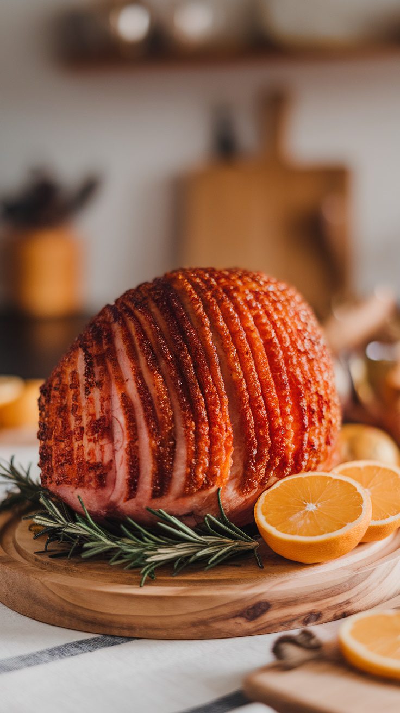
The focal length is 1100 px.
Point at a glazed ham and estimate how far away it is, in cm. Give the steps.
Pixel: (188, 399)
Edges: (41, 457), (325, 345)
Size in pixels = √((325 - 41)² + (457 - 345)²) = 305 px
Actual size ≈ 20.2 cm
Distance = focal length · actual size / size in pixels = 1100 · 20.2 / 305 = 72.9 cm
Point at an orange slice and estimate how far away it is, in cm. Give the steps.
Pixel: (313, 516)
Edges: (256, 522), (370, 511)
Size in pixels = √((370 - 256)² + (522 - 511)²) = 115 px
Actual size ≈ 7.3 cm
Distance = focal length · actual size / size in pixels = 1100 · 7.3 / 115 = 69.8 cm
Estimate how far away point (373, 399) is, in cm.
91.8
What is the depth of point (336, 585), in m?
0.69
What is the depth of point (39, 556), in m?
0.71
